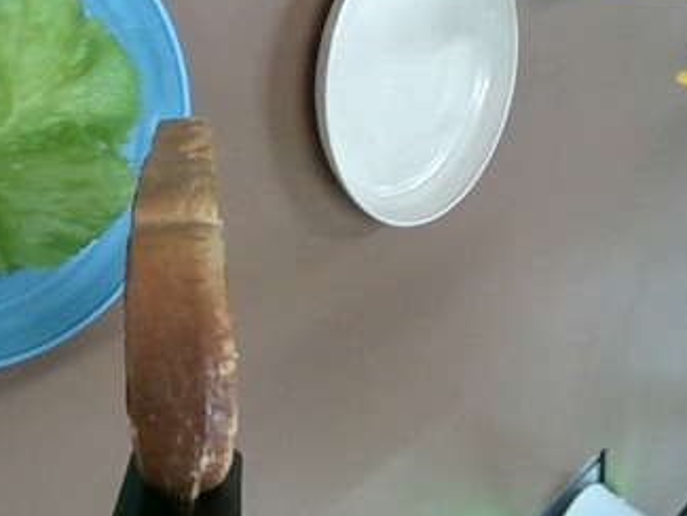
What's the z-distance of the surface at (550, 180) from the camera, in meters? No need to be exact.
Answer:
Roughly 0.76 meters from the viewpoint.
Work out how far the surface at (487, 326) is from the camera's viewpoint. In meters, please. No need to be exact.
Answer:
The depth is 0.73 meters.
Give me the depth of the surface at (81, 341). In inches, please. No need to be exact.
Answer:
Looks like 16 inches.
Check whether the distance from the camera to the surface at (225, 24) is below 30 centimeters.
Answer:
No
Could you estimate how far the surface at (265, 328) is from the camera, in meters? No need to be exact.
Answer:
Around 0.52 meters.
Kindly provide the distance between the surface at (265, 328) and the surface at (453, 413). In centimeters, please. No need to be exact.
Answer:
Around 26 centimeters, point to point.
